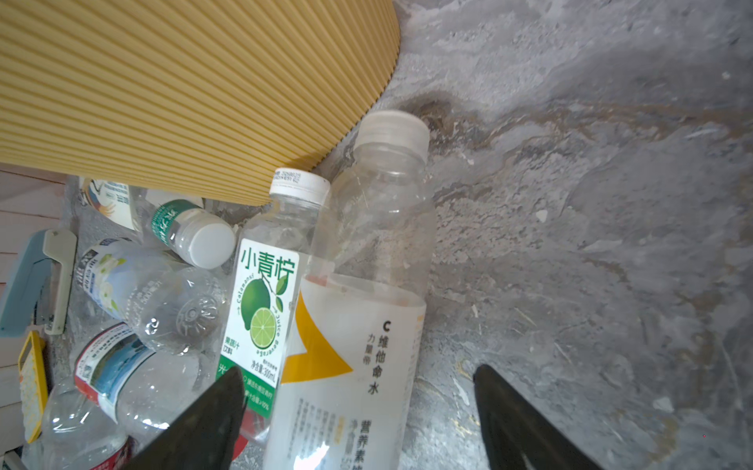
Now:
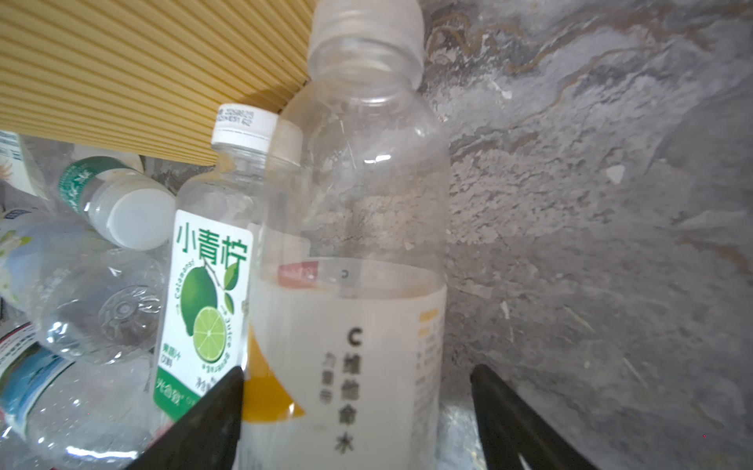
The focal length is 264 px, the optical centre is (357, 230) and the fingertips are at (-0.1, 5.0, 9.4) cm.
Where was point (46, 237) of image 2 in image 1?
[136, 258]
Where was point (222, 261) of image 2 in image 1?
[276, 274]
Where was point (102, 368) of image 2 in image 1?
[172, 360]
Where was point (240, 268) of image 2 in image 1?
[288, 279]
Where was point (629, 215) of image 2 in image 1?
[552, 243]
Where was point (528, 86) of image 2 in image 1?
[484, 157]
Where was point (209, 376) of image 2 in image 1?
[261, 359]
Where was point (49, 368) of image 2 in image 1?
[134, 358]
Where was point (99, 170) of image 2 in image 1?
[182, 210]
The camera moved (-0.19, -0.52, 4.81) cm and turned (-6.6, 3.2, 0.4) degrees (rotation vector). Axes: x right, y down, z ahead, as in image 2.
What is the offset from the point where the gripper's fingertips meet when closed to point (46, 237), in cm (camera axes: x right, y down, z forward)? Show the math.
In image 1: (136, 258)
Lens distortion: small
Corrected for the turn = (136, 258) rotated by (6.6, -3.2, -0.4) degrees = (111, 230)
Shift in x = 111 - 46 = 65 px
Pixels from centre = 111 - 357 = -246 px
Depth = (focal length · move right - pixels from centre · move ahead) / shift = (264 · (-0.19) - (-246) · 4.81) / 65 = (-50.16 - (-1183.26)) / 65 = 1133.1 / 65 = 17.4 cm
Right of the camera = (x - centre x) · depth / focal length = (46 - 357) · 17.4 / 264 = -20.5 cm
Down from the camera = (y - centre y) · depth / focal length = (237 - 230) · 17.4 / 264 = 0.5 cm
From the fingertips = (right, down, depth) - fingertips = (-20.5, 0.5, 17.4) - (-0.1, 5.0, 9.4) = (-20.4, -4.5, 8.0) cm
Between the fingers? no
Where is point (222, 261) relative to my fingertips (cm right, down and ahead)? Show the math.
In image 1: (276, 274)
Lens distortion: small
Corrected for the turn = (276, 274) rotated by (6.6, -3.2, -0.4) degrees = (261, 244)
Shift in x = 261 - 222 = 39 px
Pixels from centre = 261 - 357 = -96 px
Depth = (focal length · move right - pixels from centre · move ahead) / shift = (264 · (-0.19) - (-96) · 4.81) / 39 = (-50.16 - (-461.76)) / 39 = 411.6 / 39 = 10.6 cm
Right of the camera = (x - centre x) · depth / focal length = (222 - 357) · 10.6 / 264 = -5.4 cm
Down from the camera = (y - centre y) · depth / focal length = (261 - 230) · 10.6 / 264 = 1.2 cm
From the fingertips = (right, down, depth) - fingertips = (-5.4, 1.2, 10.6) - (-0.1, 5.0, 9.4) = (-5.3, -3.8, 1.2) cm
Between the fingers? no
